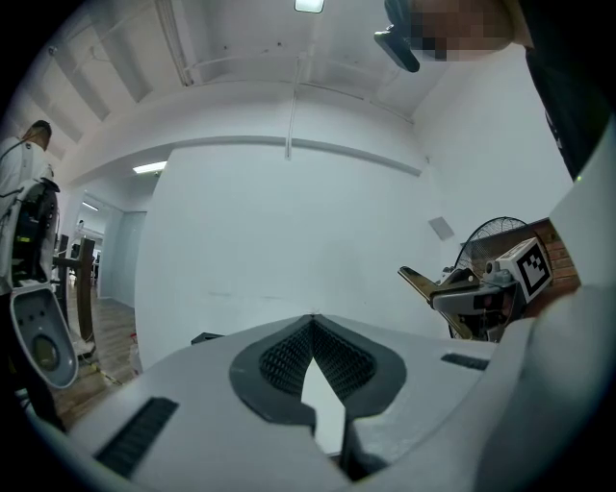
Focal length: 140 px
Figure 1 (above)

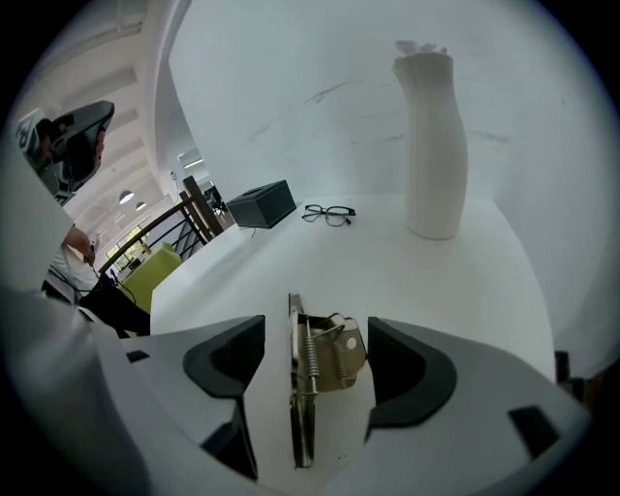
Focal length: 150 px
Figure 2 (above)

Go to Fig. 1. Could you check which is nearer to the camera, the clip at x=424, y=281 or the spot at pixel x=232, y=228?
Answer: clip at x=424, y=281
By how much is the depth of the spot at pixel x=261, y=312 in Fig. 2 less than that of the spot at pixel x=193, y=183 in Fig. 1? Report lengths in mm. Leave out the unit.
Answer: 638
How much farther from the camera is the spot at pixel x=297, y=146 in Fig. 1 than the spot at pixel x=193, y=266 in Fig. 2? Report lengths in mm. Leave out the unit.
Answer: 624
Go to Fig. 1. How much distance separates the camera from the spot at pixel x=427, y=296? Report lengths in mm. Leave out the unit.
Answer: 188
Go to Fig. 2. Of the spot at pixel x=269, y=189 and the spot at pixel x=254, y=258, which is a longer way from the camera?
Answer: spot at pixel x=269, y=189
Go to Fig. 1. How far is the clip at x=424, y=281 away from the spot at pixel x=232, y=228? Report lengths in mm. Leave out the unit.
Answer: 898
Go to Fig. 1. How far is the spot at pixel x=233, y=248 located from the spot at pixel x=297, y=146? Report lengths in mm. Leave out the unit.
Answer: 877
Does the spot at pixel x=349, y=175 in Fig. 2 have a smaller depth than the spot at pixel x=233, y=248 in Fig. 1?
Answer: yes
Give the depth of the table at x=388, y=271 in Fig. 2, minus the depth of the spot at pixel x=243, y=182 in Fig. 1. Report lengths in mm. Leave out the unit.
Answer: -702
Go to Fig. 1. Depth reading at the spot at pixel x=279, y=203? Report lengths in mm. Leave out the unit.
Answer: 879
